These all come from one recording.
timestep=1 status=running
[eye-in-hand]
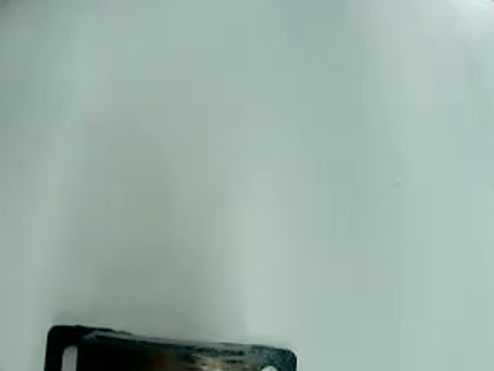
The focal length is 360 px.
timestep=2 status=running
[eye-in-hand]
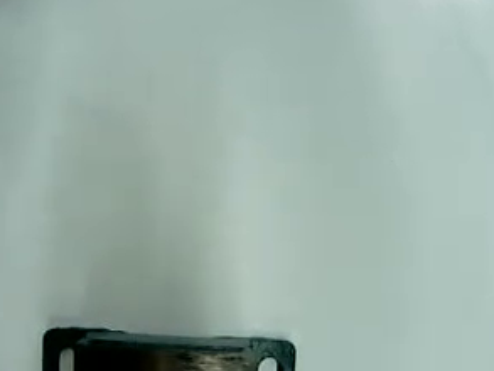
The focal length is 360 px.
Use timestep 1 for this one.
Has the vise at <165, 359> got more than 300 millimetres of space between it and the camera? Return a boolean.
False
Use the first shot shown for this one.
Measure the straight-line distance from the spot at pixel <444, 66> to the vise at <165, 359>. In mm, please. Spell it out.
Three hundred fifty-one millimetres
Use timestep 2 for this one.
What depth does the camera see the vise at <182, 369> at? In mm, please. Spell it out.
One hundred twenty-eight millimetres
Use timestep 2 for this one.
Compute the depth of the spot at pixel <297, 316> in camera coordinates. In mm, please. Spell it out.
One hundred eighty-nine millimetres
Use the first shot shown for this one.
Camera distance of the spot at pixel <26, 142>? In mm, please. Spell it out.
Two hundred two millimetres
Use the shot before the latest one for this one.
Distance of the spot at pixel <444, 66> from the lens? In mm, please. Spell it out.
Three hundred seven millimetres
